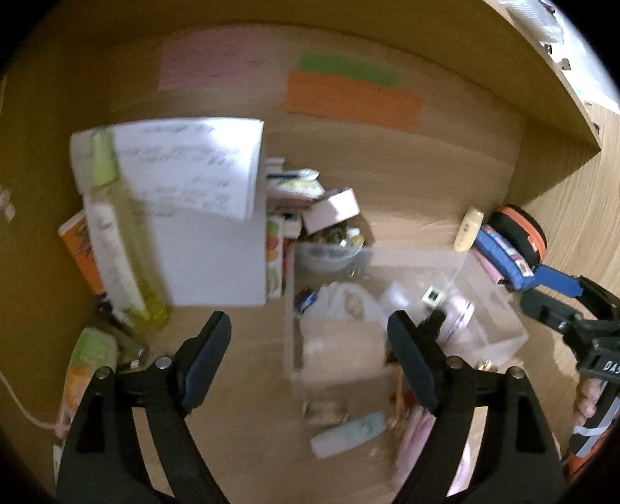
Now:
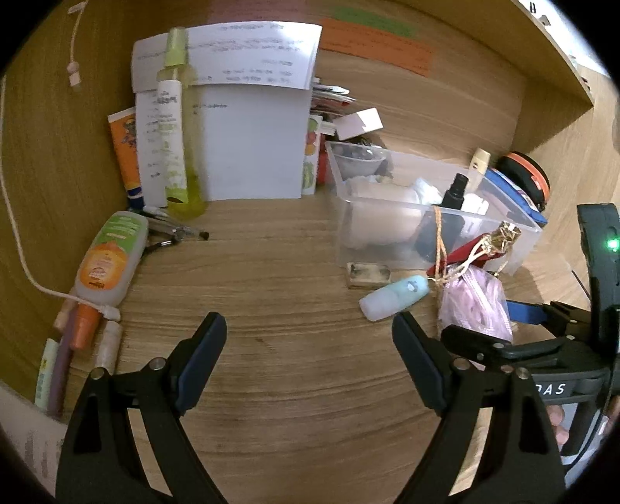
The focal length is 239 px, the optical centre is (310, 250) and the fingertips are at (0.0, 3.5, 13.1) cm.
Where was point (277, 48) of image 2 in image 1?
[209, 161]
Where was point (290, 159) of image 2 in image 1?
[249, 270]
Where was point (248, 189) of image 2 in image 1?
[211, 294]
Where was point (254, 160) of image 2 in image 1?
[211, 272]
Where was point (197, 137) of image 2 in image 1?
[147, 250]
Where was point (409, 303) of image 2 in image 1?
[361, 442]
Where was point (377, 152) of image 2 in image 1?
[349, 250]
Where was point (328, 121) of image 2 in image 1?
[292, 219]
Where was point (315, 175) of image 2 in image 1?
[280, 278]
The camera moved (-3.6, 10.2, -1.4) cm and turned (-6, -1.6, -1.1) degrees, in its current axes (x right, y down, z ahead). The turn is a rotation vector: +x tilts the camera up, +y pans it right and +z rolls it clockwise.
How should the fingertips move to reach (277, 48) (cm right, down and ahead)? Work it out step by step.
Same point in image 1: (209, 161)
Lens distortion: too large to triangulate
Estimated depth ≈ 15.3 cm
Right of the camera ≈ -2.9 cm
Down from the camera ≈ -17.9 cm
Offset = (right, down, depth) - fingertips = (-2.9, -17.9, 15.3) - (0.0, 3.5, 13.1) = (-2.9, -21.4, 2.2) cm
Between the fingers? no
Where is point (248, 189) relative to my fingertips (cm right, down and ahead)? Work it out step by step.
Same point in image 1: (211, 294)
Lens distortion: too large to triangulate
Estimated depth ≈ 28.6 cm
Right of the camera ≈ -7.7 cm
Down from the camera ≈ -7.7 cm
Offset = (right, down, depth) - fingertips = (-7.7, -7.7, 28.6) - (0.0, 3.5, 13.1) = (-7.7, -11.2, 15.5) cm
Between the fingers? no
